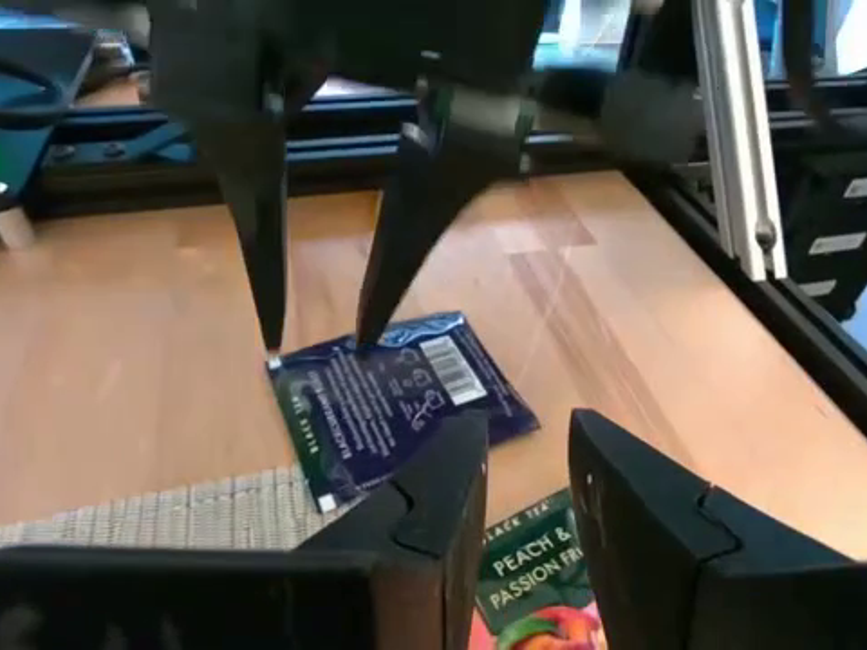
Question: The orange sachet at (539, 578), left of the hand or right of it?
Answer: right

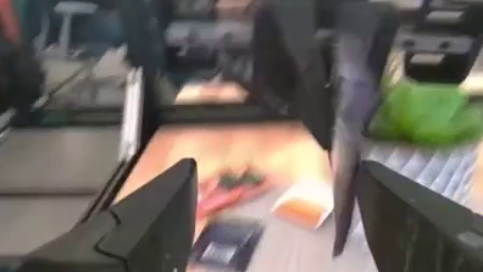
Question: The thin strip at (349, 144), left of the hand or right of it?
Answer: right

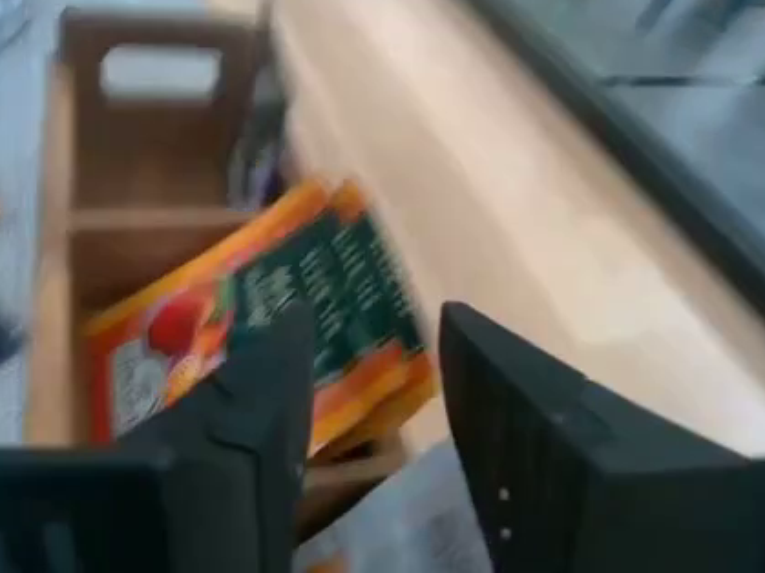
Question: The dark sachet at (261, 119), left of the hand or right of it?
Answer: left

